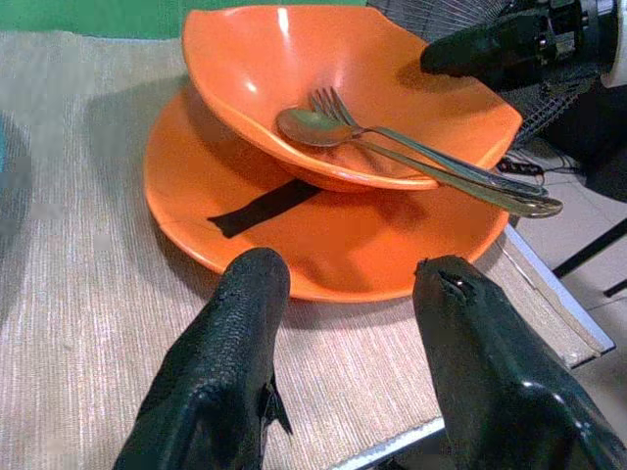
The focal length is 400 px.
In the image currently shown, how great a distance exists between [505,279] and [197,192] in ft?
0.602

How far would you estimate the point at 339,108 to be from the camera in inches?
11.02

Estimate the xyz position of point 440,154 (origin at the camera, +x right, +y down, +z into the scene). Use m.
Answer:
(0.062, -0.040, 0.200)

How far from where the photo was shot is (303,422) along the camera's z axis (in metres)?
0.163

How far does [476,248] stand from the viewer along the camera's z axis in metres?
0.231

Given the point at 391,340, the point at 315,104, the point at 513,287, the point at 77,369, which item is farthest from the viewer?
the point at 315,104

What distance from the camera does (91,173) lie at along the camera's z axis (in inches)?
8.77

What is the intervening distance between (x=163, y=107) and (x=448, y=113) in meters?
0.189

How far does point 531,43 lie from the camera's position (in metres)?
0.235

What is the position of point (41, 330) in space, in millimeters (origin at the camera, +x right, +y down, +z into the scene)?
(-114, 40, 165)

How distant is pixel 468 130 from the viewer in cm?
23.8

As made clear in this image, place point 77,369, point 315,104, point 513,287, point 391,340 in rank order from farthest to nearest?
point 315,104
point 513,287
point 391,340
point 77,369

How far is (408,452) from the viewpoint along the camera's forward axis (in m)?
0.171

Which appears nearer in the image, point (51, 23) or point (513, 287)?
point (513, 287)

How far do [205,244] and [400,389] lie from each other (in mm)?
112

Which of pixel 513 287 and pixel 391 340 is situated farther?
pixel 513 287

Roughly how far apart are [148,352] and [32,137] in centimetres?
15.7

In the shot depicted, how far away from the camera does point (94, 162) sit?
22.9cm

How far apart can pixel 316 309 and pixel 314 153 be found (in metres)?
0.104

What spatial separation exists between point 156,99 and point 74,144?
0.214ft

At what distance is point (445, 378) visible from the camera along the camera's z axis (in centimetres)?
8.0

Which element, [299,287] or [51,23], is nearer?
[299,287]

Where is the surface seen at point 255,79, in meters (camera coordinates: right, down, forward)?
(-0.040, -0.102, 0.261)
